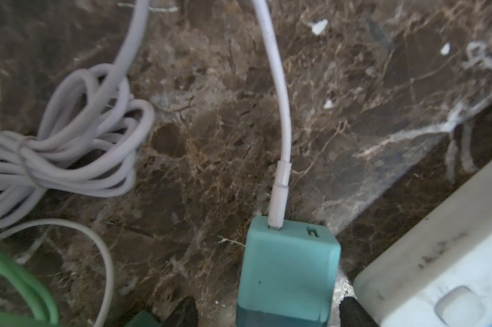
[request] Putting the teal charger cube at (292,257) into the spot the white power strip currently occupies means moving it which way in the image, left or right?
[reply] Right.
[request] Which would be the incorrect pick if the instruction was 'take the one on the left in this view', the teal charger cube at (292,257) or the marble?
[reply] The marble.
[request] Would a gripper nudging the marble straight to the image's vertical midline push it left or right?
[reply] Left.
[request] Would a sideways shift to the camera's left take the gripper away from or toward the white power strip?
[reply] Away from.
